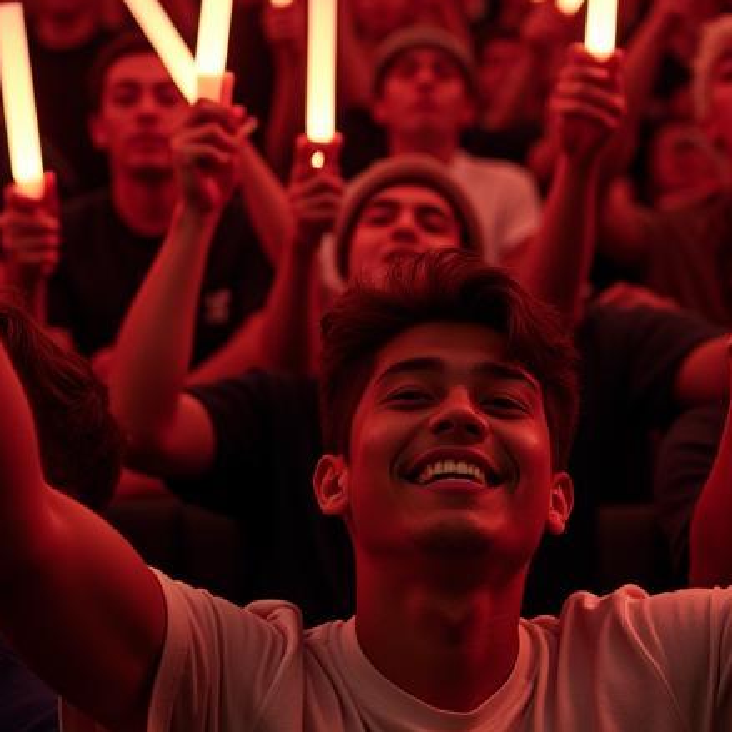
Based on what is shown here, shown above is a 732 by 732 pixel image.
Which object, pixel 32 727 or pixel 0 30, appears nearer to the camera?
pixel 32 727

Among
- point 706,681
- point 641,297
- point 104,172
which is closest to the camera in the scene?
point 706,681

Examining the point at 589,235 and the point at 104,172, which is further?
the point at 104,172

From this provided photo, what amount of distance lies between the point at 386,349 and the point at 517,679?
32cm

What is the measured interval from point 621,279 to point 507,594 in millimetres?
2551

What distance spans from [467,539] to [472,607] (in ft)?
0.20

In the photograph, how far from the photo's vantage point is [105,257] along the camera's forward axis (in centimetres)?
371

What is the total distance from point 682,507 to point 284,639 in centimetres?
91

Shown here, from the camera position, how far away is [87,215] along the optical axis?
149 inches

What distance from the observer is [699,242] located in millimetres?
3708

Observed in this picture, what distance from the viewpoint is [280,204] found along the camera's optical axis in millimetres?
3466

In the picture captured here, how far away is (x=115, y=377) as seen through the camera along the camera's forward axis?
8.69 ft

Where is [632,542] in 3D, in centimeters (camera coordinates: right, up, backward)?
(39, -26, -274)

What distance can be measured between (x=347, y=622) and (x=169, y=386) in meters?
0.99

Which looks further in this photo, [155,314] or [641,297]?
[641,297]

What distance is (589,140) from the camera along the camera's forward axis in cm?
254

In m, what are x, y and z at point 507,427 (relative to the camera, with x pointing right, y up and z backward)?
(0.12, -0.05, -1.66)

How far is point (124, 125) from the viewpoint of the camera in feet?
12.4

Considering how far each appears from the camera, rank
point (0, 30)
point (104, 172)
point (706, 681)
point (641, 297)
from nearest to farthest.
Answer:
point (706, 681), point (0, 30), point (641, 297), point (104, 172)

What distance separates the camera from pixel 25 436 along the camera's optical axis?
1329 millimetres

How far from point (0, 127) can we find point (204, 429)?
60.4 inches

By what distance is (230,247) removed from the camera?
378 centimetres

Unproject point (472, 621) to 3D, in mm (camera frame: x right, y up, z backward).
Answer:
(89, -213, -1588)
